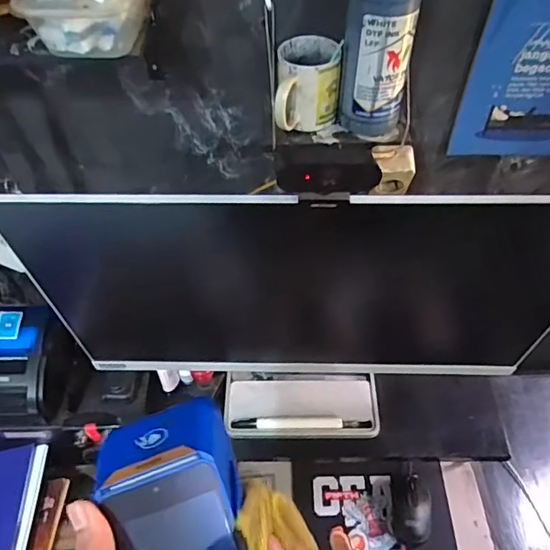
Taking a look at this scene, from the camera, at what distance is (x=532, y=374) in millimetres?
1011

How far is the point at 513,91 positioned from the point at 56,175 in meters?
0.722

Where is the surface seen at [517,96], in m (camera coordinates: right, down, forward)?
(0.351, -0.260, 0.734)

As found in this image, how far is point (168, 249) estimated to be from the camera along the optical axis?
86.2 centimetres

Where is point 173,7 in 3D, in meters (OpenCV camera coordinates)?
(-0.128, -0.337, 0.636)

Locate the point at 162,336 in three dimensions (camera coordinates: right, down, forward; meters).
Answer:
(-0.193, 0.106, 0.863)

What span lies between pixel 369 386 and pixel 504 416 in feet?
1.189

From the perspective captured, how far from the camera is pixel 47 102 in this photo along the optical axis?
73.8 centimetres

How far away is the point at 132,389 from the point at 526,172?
720 millimetres

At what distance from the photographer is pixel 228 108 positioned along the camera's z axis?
2.484ft

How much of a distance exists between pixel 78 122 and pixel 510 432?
91.0 centimetres

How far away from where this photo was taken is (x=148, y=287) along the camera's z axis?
857mm

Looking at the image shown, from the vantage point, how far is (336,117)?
0.694 m

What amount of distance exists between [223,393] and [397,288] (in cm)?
38.2

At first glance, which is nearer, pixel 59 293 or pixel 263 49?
pixel 263 49

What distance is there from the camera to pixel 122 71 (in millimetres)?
706

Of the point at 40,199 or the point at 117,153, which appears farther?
the point at 117,153

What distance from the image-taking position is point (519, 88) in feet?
2.380

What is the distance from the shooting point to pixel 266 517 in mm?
299

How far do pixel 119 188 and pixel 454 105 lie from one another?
21.92 inches

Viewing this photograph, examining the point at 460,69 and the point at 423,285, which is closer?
the point at 460,69

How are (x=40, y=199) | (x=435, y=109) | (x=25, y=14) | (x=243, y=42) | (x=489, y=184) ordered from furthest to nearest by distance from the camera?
(x=489, y=184) > (x=435, y=109) > (x=243, y=42) > (x=25, y=14) > (x=40, y=199)

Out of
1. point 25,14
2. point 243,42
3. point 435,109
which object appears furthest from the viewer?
point 435,109
